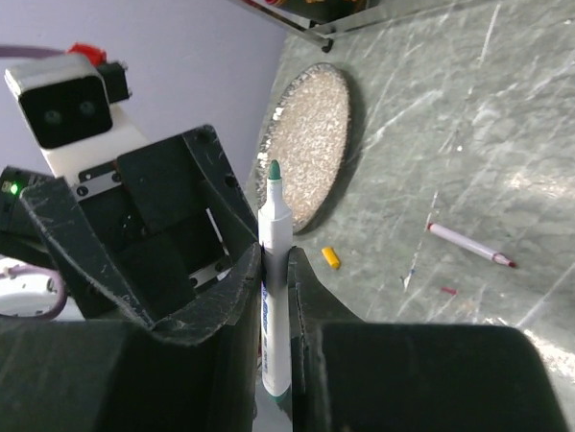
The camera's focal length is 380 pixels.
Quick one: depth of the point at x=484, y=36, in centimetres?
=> around 34.4 centimetres
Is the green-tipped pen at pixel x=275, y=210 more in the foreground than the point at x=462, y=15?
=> yes
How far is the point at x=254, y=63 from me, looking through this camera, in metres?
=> around 0.787 metres
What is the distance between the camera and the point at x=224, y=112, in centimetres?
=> around 78.6 centimetres
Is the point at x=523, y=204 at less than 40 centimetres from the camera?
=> yes
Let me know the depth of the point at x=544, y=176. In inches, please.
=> around 10.9 inches
